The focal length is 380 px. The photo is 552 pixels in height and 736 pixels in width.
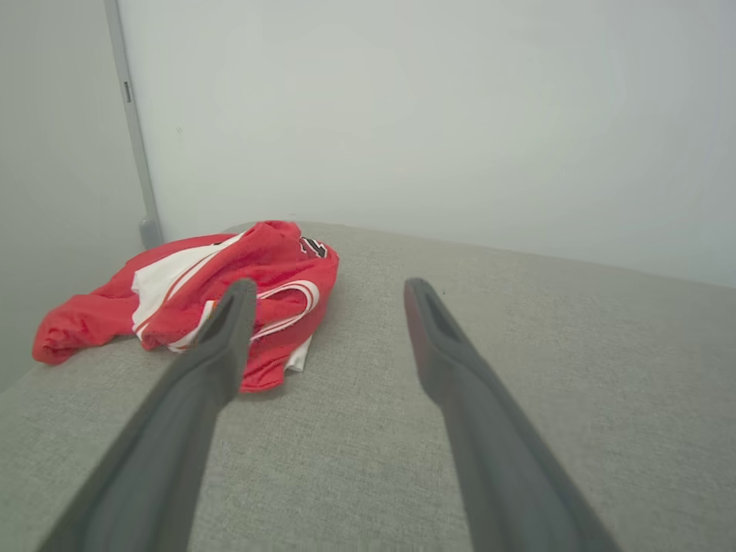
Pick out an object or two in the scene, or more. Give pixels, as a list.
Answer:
- garment (200,298)

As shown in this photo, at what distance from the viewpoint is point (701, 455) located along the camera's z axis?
0.240 meters

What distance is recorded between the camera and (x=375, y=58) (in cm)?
58.5

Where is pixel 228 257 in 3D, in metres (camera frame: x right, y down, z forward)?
(-0.110, -0.015, 0.289)

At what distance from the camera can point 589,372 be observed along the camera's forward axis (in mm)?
294

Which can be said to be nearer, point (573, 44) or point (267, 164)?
point (573, 44)

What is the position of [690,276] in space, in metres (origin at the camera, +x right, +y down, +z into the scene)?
(0.520, 0.000, 0.621)

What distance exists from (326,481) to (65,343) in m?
0.246

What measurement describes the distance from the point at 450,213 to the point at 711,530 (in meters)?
0.532

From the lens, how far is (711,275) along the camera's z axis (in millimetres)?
612

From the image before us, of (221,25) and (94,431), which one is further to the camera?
(221,25)

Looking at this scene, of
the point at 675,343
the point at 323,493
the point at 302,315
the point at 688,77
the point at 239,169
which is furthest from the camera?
the point at 239,169

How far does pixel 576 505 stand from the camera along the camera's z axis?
0.053 meters

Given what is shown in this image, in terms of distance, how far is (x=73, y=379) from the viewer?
27.0cm

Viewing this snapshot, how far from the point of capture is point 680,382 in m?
0.290

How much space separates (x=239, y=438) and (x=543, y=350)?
0.239 metres

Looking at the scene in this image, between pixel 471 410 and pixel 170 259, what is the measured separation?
33.0cm

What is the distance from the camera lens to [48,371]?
0.923 ft
